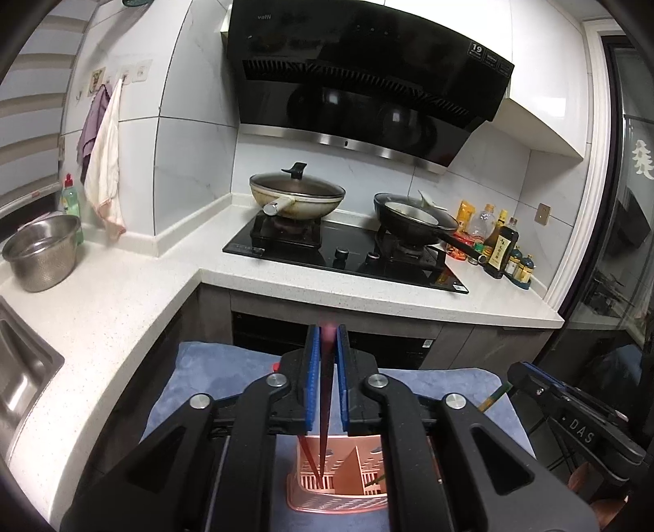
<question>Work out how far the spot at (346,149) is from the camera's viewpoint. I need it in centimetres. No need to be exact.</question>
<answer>Roughly 98 centimetres from the viewpoint.</answer>
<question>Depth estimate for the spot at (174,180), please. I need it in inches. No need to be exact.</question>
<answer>Depth: 22 inches.</answer>
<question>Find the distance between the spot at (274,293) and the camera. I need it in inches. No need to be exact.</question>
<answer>23 inches or so.</answer>
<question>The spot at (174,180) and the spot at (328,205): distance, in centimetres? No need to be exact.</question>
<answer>It comes to 46 centimetres.</answer>
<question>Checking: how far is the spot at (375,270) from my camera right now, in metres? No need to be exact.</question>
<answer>That's 0.73 metres.</answer>
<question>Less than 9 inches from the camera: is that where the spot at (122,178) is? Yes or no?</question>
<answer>no</answer>
